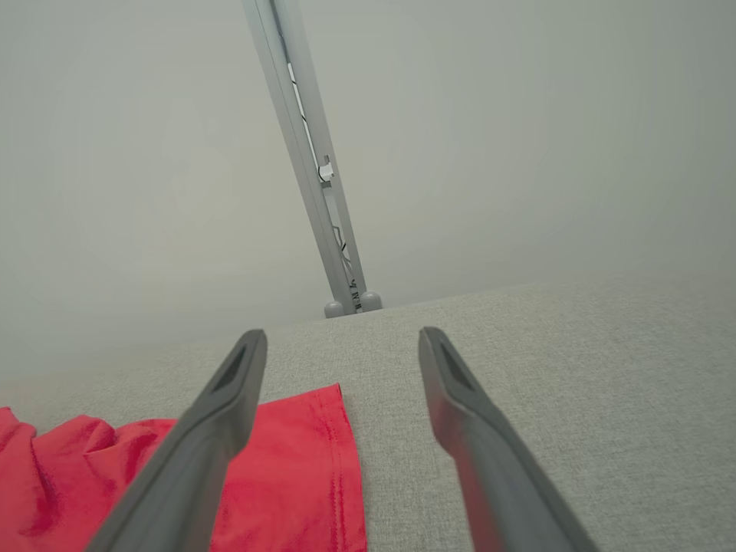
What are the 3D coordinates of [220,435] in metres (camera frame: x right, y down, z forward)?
(-0.031, 0.033, 0.076)

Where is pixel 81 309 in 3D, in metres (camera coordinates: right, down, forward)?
(-0.588, 0.069, 0.723)

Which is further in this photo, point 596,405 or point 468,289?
point 468,289

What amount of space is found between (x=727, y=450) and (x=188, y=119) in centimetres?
69.0

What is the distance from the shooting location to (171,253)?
2.201ft

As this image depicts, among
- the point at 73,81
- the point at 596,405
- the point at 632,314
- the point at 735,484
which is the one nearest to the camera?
the point at 735,484

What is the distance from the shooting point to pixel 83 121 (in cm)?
56.3

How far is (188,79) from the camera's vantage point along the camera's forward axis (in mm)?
543

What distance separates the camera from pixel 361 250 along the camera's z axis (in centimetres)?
68.9

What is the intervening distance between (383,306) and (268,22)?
50.7cm

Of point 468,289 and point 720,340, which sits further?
point 468,289

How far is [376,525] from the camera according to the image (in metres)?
0.210

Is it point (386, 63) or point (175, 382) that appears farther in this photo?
point (386, 63)

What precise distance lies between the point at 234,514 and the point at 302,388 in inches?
4.76

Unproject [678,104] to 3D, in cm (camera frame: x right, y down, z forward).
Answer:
(44.4, -24.6, 55.7)

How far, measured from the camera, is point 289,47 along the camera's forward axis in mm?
538

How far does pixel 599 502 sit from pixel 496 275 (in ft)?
1.732

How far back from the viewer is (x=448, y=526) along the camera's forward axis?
0.203 m

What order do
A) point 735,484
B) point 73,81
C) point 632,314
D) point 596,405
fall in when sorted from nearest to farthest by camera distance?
point 735,484
point 596,405
point 632,314
point 73,81

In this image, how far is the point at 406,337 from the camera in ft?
1.221

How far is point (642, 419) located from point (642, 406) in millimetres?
12

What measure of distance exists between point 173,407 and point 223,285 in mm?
396

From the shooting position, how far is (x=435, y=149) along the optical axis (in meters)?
0.601
